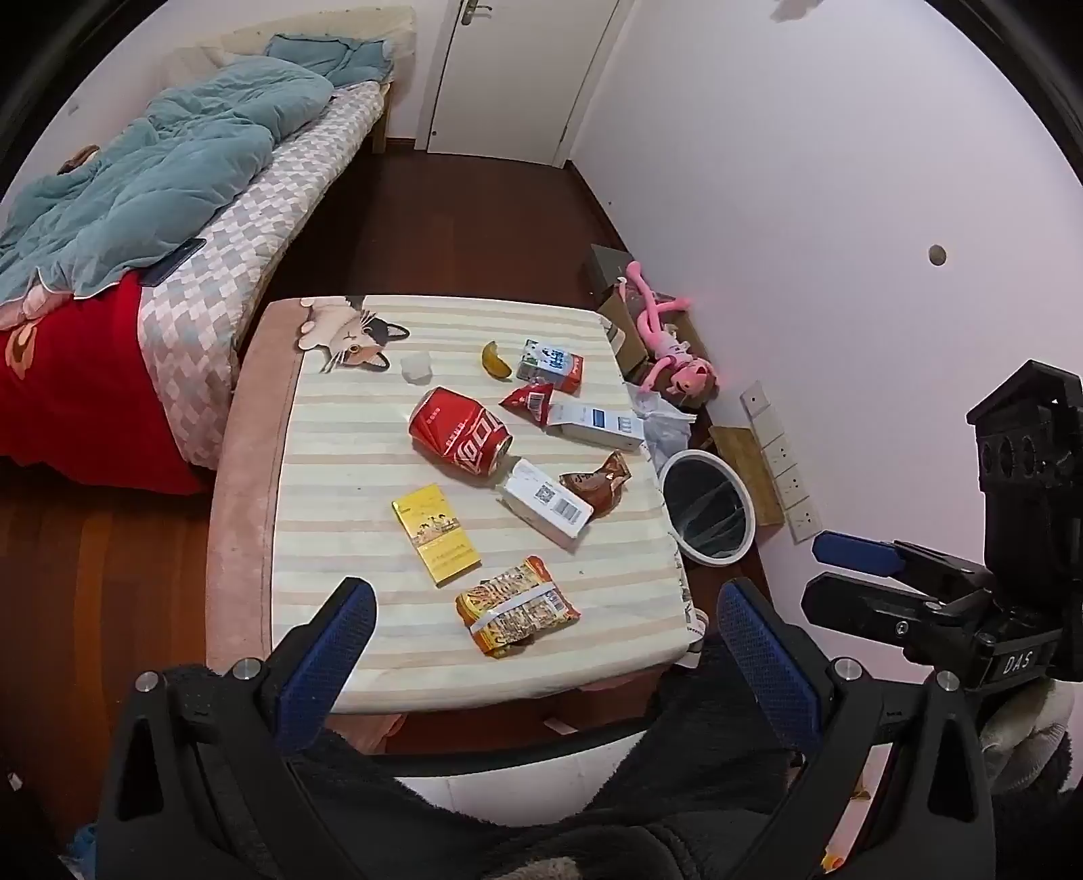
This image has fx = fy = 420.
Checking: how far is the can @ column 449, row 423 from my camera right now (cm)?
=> Close to 45.4cm.
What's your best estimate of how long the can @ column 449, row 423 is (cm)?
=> Around 11.1cm long.
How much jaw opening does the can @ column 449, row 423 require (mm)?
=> 76mm, roughly.
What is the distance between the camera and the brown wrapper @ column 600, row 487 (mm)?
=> 500mm or so.
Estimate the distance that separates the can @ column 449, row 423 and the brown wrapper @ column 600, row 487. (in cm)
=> roughly 19.4cm
